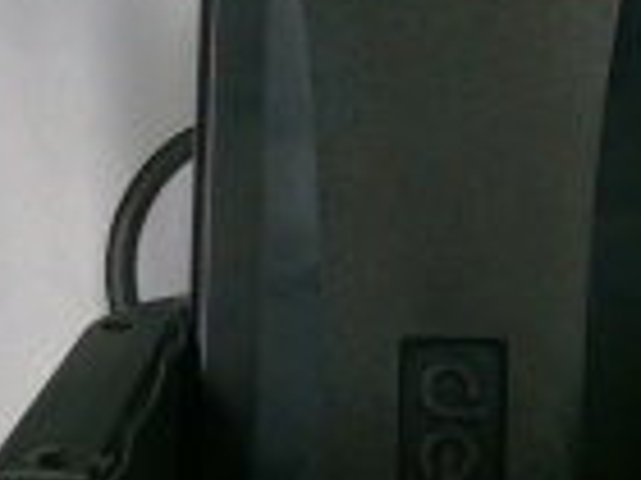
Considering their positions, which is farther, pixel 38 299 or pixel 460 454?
pixel 38 299

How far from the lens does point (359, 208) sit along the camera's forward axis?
0.081 meters

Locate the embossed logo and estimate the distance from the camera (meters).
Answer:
(450, 445), 0.078 meters

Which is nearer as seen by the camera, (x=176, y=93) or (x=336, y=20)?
(x=336, y=20)

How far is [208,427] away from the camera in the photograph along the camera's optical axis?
79 millimetres

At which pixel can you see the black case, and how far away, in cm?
(450, 317), 7.9 cm

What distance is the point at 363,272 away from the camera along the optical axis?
80mm

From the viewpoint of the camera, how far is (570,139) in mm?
81

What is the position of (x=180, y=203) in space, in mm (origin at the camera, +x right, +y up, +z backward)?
(-17, 4, -122)

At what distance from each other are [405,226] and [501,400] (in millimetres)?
16

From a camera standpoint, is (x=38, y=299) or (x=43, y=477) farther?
(x=38, y=299)

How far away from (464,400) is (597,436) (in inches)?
0.43

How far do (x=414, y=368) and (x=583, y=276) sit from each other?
0.051ft

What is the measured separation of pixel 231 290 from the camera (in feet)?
0.265

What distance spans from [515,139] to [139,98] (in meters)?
0.060

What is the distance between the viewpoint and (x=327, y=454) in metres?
0.078

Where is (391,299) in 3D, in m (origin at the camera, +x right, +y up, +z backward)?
(0.006, -0.005, -0.080)

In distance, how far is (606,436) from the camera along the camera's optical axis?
7.8 centimetres

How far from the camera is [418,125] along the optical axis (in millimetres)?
81
